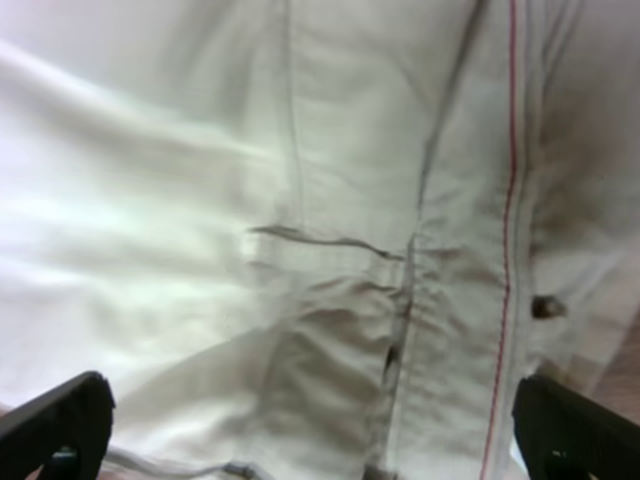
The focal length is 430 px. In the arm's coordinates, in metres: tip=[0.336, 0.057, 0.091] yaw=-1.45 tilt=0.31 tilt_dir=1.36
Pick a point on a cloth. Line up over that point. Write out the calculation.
Cloth: pixel (258, 198)
Where the gripper would land: (375, 259)
Offset right in the picture ≈ -0.050 m
Offset up in the picture ≈ 0.021 m
Picture right, in the arm's axes = (cos(yaw), sin(yaw)) = (cos(-1.45), sin(-1.45)) = (0.121, -0.993)
Picture up, in the arm's axes = (-sin(yaw), cos(yaw)) = (0.993, 0.121)
Move = offset right × picture right + offset up × picture up = -0.050 × (0.121, -0.993) + 0.021 × (0.993, 0.121) = (0.015, 0.052) m
Goal = tip + move = (0.336, 0.057) + (0.015, 0.052) = (0.351, 0.109) m
Length of the move = √(0.015² + 0.052²) = 0.054 m
Lined up before moving (within 0.02 m)? 0.054 ≥ 0.02, so no
